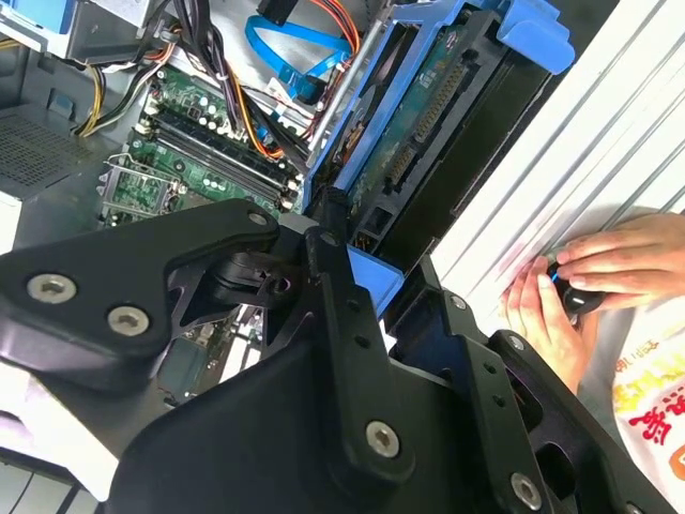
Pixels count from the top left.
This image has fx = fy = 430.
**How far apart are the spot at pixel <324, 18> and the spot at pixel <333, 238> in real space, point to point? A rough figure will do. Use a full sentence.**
The spot at pixel <333, 238> lies at a distance from the spot at pixel <324, 18> of about 32 cm.

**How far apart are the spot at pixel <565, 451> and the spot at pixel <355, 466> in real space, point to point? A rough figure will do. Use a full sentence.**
The spot at pixel <355, 466> lies at a distance from the spot at pixel <565, 451> of about 6 cm.

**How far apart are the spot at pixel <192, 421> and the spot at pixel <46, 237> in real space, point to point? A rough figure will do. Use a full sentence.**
The spot at pixel <46, 237> lies at a distance from the spot at pixel <192, 421> of about 37 cm.

